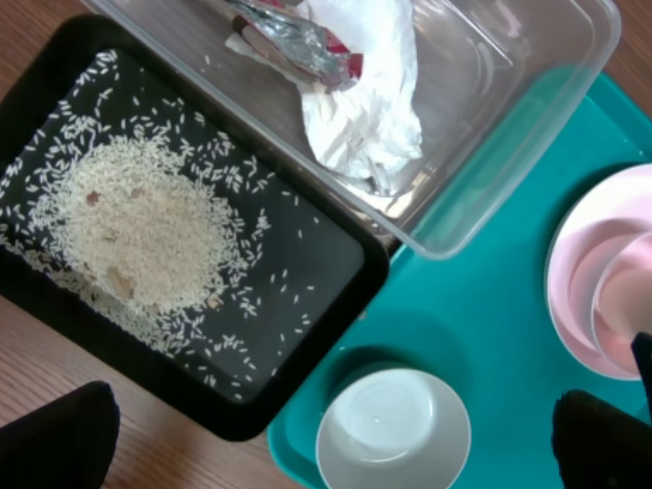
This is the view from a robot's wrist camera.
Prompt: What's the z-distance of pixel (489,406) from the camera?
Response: Depth: 39.9 cm.

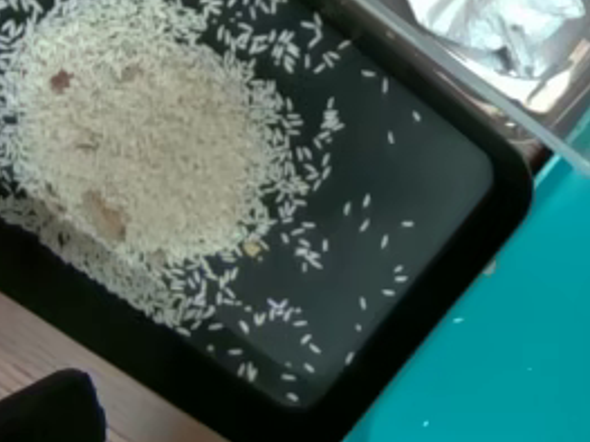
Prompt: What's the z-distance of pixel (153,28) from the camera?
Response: Depth: 35.1 cm.

